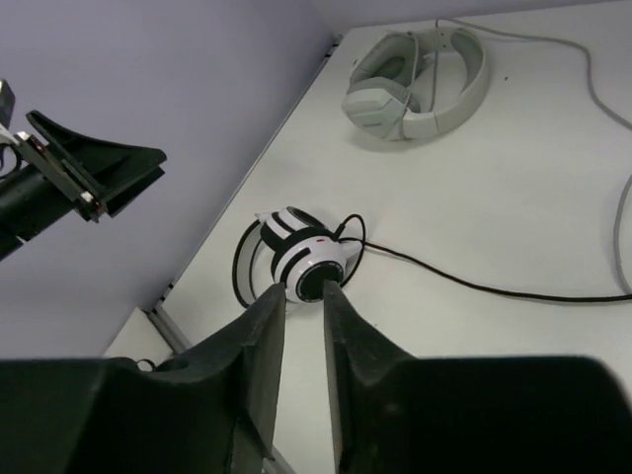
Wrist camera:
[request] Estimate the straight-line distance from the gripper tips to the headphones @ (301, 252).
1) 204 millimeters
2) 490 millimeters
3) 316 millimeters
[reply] 3) 316 millimeters
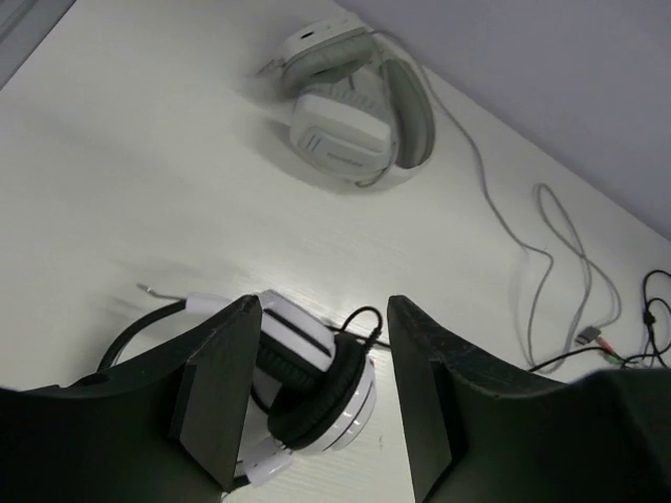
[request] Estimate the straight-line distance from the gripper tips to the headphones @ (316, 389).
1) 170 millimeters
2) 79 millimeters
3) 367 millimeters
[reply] 1) 170 millimeters
